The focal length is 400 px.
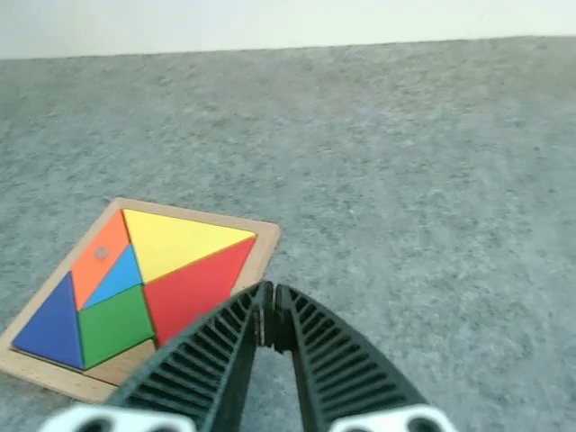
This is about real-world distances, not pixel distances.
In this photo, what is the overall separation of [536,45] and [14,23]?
1.827 ft

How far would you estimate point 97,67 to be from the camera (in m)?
0.452

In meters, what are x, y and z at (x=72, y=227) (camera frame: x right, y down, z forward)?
(-0.154, 0.007, 0.278)

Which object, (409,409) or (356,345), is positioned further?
(356,345)

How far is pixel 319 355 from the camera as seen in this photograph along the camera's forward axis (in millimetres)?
95

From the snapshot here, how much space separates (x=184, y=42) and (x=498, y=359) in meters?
0.425

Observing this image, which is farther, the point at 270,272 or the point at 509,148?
the point at 509,148

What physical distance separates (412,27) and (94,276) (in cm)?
35.9

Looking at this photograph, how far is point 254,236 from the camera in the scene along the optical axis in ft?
0.797

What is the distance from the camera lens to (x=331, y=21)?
1.339ft

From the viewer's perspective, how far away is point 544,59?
36.0 centimetres

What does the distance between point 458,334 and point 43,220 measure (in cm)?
27.6

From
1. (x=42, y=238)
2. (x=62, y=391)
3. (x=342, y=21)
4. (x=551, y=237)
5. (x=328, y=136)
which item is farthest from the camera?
(x=342, y=21)

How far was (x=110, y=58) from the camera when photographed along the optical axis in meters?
0.462

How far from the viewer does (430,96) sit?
34.0cm

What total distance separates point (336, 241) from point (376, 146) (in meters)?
0.097

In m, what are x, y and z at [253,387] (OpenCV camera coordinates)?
(-0.021, 0.080, 0.192)

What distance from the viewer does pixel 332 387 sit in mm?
86

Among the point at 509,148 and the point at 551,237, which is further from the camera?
the point at 509,148

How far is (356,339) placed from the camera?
9.7 cm

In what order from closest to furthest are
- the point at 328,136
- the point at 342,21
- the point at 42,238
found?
the point at 42,238, the point at 328,136, the point at 342,21

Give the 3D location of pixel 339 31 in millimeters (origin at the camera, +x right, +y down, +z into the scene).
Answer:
(43, -188, 414)

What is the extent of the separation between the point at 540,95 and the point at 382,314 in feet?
0.786
